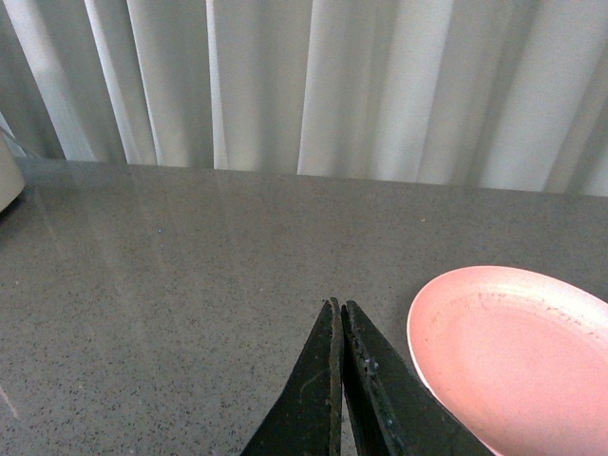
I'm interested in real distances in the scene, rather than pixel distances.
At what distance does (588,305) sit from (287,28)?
0.520 metres

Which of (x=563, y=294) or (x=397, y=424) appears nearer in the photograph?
(x=397, y=424)

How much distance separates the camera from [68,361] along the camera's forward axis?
34.9cm

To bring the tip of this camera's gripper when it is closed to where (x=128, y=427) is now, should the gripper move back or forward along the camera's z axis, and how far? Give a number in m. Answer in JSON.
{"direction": "forward", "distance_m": 0.195}

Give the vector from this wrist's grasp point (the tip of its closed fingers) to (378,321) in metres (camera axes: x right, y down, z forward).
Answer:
(0.068, 0.069, 0.288)

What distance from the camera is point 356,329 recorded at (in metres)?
0.085

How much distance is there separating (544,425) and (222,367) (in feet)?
0.885

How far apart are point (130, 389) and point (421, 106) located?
1.721 feet

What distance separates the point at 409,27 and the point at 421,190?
251 millimetres

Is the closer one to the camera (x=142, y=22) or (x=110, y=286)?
(x=110, y=286)

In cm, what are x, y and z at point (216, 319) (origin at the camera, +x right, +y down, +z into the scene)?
(-9.1, 8.9, 39.3)

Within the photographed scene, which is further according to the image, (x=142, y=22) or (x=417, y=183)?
(x=417, y=183)

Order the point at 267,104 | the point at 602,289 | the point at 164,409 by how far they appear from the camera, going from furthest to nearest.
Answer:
the point at 267,104
the point at 602,289
the point at 164,409

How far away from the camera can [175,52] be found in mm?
584

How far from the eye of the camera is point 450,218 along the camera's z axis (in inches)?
22.28

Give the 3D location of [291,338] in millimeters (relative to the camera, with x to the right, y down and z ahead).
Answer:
(-12, 103, 372)

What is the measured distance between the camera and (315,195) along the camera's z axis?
2.059 ft

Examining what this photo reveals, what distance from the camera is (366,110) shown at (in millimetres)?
617

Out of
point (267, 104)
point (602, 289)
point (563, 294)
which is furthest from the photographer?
point (267, 104)

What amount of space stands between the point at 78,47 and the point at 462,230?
0.669 m

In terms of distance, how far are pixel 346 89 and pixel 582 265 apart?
0.404 m

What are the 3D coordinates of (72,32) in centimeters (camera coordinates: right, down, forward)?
(-36.9, -32.1, 60.0)

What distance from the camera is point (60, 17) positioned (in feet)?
1.909

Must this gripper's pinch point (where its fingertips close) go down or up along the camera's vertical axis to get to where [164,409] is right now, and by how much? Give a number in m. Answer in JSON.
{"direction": "down", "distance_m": 0.123}

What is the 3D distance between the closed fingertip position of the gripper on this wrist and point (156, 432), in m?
0.264

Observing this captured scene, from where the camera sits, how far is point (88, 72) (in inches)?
25.26

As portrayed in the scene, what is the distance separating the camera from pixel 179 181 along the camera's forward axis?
0.673m
